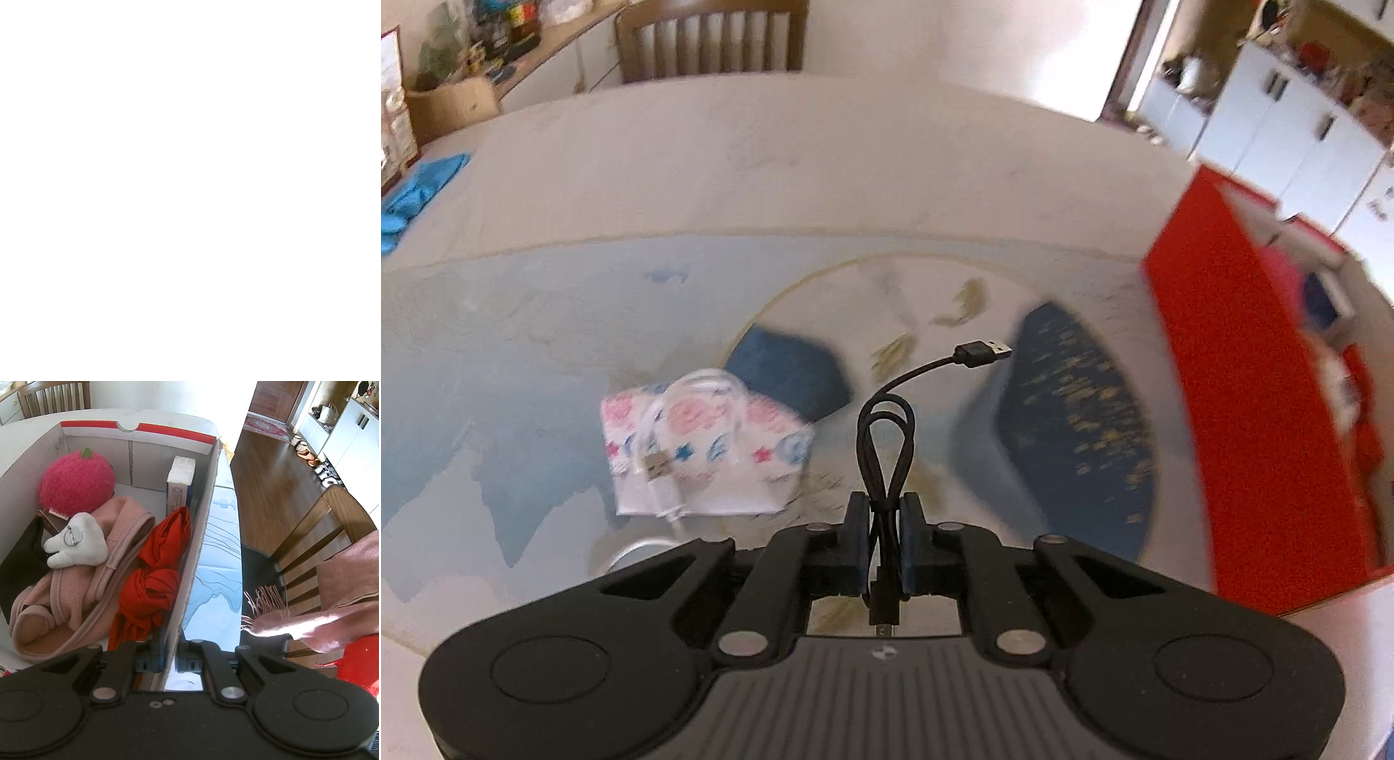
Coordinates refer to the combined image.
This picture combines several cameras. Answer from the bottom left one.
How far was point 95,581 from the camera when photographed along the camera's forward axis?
18.4cm

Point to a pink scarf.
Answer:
(349,585)

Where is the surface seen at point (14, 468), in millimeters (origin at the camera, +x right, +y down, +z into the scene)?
(-190, -117, 161)

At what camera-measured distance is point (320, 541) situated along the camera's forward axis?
0.51 metres

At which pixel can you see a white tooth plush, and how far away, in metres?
(77,548), 0.169 metres

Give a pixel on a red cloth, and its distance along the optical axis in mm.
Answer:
[156, 579], 187 mm

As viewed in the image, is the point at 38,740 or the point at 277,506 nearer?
the point at 38,740

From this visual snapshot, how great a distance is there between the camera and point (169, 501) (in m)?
0.23

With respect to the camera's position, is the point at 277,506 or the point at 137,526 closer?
the point at 137,526

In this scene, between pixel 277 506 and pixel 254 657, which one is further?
pixel 277 506

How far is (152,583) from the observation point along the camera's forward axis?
7.21 inches

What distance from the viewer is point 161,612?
191 mm

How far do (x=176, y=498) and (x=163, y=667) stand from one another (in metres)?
0.18

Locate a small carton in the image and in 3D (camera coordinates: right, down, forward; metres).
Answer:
[180, 483], at (-0.008, -0.091, 0.213)

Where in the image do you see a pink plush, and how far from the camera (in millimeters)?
(76, 483), 193 millimeters

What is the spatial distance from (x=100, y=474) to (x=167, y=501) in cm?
8.3

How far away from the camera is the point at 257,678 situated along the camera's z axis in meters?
0.06

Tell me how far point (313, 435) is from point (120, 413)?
8.564 feet

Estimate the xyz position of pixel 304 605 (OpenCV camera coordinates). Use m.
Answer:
(0.559, 0.165, 0.936)

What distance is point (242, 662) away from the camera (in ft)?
0.25

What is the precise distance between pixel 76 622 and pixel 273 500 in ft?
5.27

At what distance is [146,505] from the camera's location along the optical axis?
289 mm
